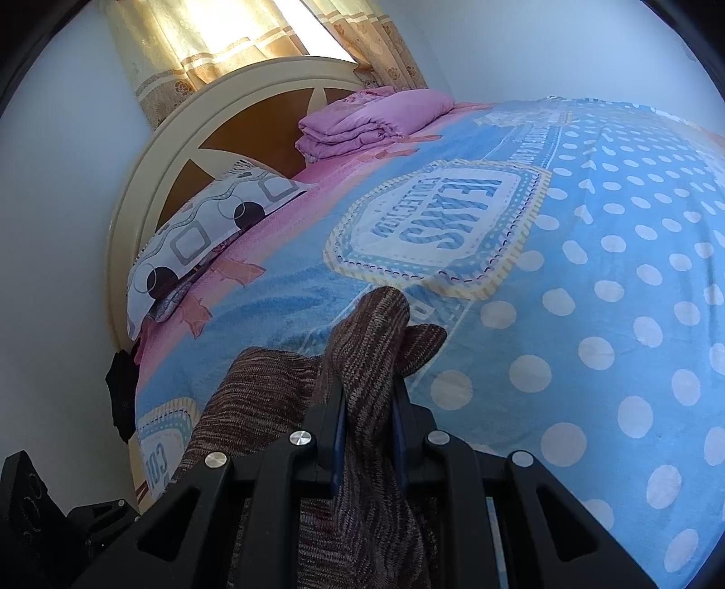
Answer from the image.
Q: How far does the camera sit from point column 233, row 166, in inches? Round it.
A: Roughly 33 in.
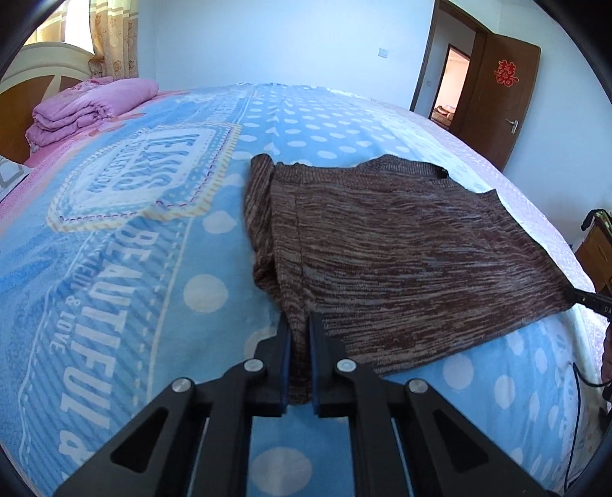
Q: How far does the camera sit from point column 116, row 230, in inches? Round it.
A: Roughly 7 in.
